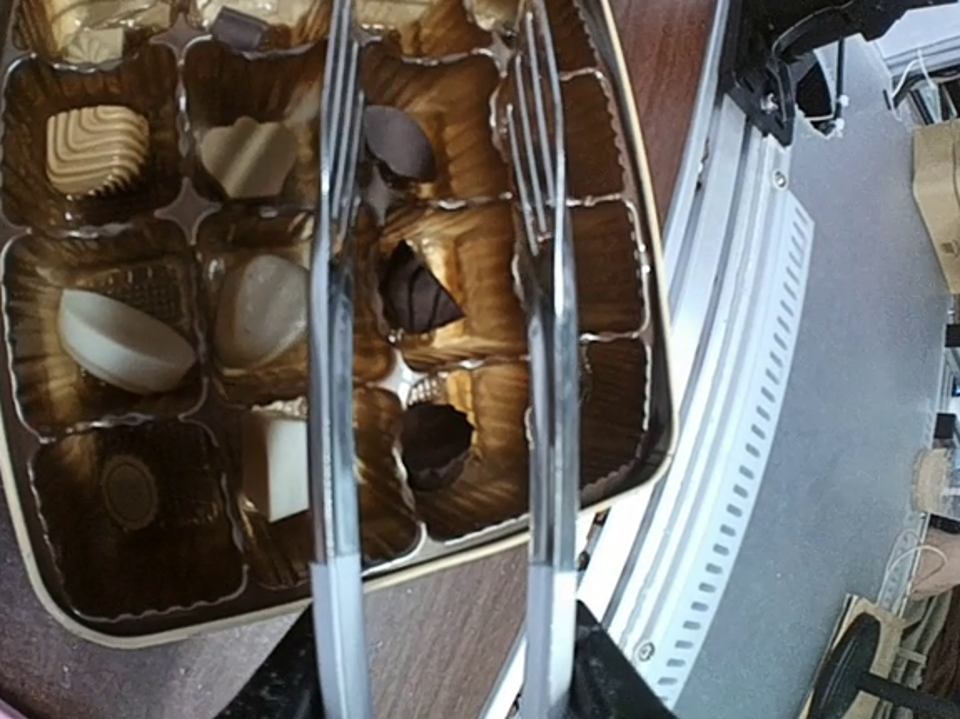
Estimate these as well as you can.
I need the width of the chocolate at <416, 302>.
23 mm
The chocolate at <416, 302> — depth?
158 mm
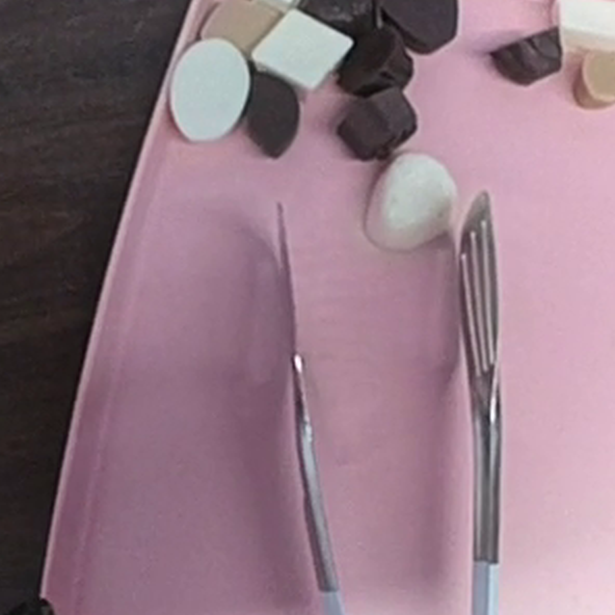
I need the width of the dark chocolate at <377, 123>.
26 mm
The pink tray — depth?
200 mm
